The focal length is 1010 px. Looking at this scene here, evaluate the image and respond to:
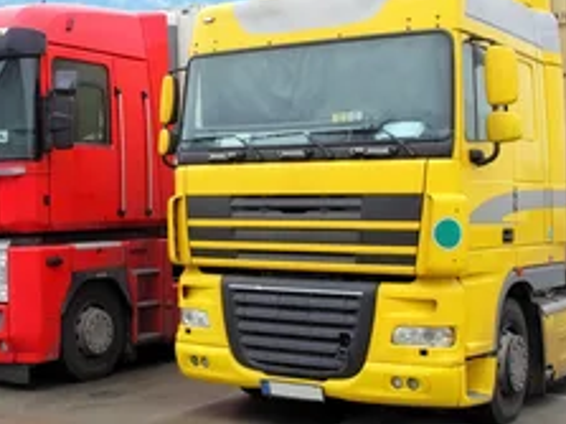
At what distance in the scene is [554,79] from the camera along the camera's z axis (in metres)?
8.45

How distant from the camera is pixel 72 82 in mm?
8489

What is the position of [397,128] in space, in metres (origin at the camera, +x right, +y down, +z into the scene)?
(0.72, -0.54, 6.63)

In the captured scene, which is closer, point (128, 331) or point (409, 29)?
point (409, 29)

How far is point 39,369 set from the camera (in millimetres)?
9703

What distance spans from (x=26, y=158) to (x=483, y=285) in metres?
3.87

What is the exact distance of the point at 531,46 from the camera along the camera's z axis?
8003mm

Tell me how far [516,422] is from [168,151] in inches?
129

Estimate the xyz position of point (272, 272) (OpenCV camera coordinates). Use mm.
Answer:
(-79, 430, 7160)

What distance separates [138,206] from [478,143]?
3.94m

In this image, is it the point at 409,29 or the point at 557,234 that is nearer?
the point at 409,29

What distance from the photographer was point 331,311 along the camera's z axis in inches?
268

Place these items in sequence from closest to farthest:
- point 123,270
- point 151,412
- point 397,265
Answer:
point 397,265
point 151,412
point 123,270

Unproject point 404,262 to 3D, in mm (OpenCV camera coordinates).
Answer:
(763, 324, 6601)

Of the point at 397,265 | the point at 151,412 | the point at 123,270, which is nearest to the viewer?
the point at 397,265

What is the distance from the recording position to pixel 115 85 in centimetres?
937

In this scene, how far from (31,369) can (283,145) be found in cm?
388

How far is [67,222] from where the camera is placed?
8.75m

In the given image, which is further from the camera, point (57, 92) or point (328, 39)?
point (57, 92)

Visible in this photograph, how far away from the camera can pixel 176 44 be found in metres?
10.2

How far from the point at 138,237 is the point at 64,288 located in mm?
1252

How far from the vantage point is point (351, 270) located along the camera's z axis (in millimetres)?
6742

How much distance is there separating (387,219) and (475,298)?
789 millimetres
